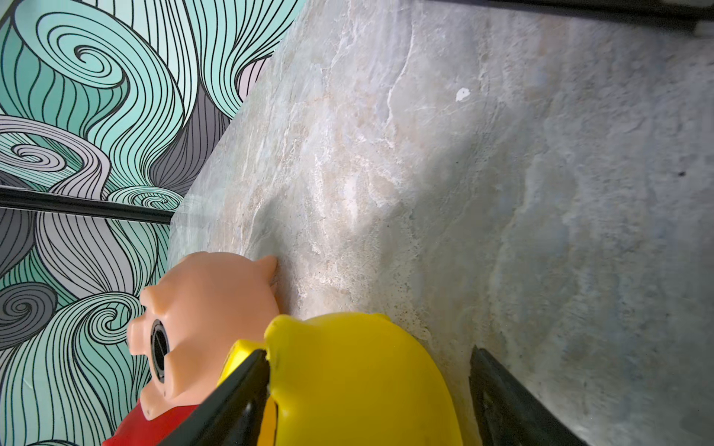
How far must the end effector move forward until its tips are level with the peach piggy bank at pixel <209, 304>?
Options: 147 mm | 79 mm
79 mm
Need the left-right offset of the peach piggy bank at pixel <209, 304> wrt the fingertips.
Options: 117 mm to the left | 117 mm to the right
117 mm to the left
